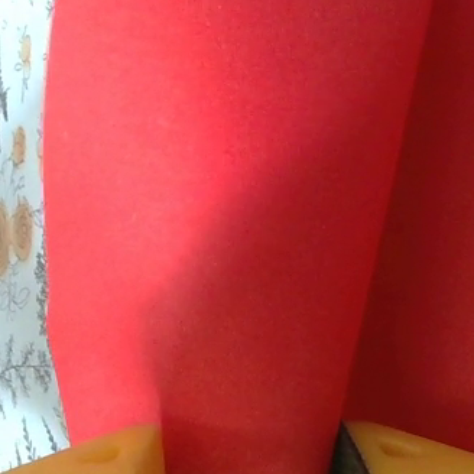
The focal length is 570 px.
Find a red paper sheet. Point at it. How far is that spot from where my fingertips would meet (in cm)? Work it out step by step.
Where the fingertips would meet: at (251, 448), depth ≈ 9.3 cm
Red paper sheet: at (242, 25), depth ≈ 6.6 cm
Forward = object depth − fingertip depth = 6.6 − 9.3 = -2.7 cm
Right of the fingertips ≈ -0.1 cm
Down from the fingertips ≈ -6.0 cm
Straight-line distance = √(forward² + right² + down²) = √((-2.7)² + (-0.1)² + (-6.0)²) = 6.6 cm
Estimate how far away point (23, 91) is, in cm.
25.8
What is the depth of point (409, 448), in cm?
7.9
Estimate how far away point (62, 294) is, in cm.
8.6
